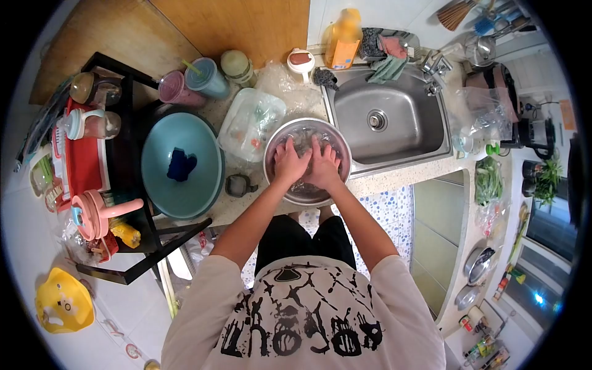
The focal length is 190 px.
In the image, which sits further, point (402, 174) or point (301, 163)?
point (402, 174)

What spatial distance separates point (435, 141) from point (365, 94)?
392mm

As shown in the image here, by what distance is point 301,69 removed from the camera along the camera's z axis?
47.0 centimetres

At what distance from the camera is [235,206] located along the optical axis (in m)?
0.66

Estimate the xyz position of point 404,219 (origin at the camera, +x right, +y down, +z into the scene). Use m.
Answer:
(1.004, 0.339, 1.441)

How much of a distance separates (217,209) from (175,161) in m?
0.24

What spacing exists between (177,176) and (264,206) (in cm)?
40.7

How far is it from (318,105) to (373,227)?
1.392ft

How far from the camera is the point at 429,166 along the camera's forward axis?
2.033 ft

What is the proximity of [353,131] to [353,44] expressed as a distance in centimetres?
43.6

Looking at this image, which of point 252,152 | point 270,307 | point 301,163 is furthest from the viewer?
point 252,152

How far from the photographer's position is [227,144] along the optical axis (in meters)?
0.52

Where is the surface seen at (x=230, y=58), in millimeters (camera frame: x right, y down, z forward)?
(-155, -318, 402)

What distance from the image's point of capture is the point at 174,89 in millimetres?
414

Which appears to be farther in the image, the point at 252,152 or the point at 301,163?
the point at 252,152

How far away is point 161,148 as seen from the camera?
56.9 centimetres

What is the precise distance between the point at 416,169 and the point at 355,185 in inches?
10.55

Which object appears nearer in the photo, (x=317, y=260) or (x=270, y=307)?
(x=270, y=307)

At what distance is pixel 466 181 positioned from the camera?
650mm

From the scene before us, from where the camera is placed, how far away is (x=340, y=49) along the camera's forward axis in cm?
44.5

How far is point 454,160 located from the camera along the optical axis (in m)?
0.60

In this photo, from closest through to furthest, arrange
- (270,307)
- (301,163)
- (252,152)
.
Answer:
(270,307) < (301,163) < (252,152)

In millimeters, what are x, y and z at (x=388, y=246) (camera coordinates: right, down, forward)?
(217, 145, 366)
